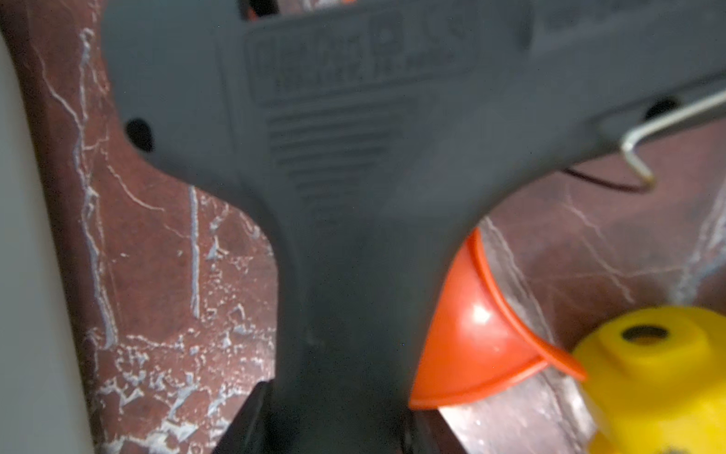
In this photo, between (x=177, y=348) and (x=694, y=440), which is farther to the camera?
(x=177, y=348)

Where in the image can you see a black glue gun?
(357, 91)

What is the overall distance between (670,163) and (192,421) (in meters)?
0.167

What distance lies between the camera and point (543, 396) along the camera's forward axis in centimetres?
9.8

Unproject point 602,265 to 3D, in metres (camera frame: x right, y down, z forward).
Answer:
(0.063, 0.009, 0.089)

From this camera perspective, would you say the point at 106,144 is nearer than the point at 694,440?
No

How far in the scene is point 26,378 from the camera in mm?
86

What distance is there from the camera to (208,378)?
0.112 metres

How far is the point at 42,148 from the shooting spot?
10.2 centimetres

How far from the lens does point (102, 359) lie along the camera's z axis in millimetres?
116

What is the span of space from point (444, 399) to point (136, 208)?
11.3 centimetres

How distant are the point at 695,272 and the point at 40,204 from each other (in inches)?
7.59

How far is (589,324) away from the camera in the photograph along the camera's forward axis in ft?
0.303

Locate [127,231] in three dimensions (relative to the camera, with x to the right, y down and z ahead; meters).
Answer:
(-0.084, 0.001, 0.104)

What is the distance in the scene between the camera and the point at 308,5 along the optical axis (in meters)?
0.085

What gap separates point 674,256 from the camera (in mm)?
87
